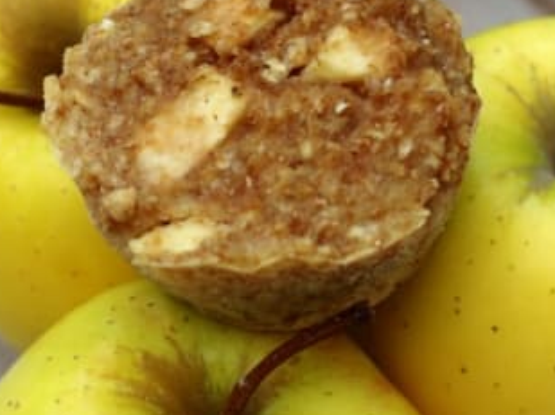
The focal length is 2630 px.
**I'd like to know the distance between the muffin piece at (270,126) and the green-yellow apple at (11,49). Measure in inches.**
2.4 inches.

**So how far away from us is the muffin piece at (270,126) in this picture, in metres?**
0.374 metres.

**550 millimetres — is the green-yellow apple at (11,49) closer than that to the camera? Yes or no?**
Yes.

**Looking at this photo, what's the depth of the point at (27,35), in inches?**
16.5 inches.

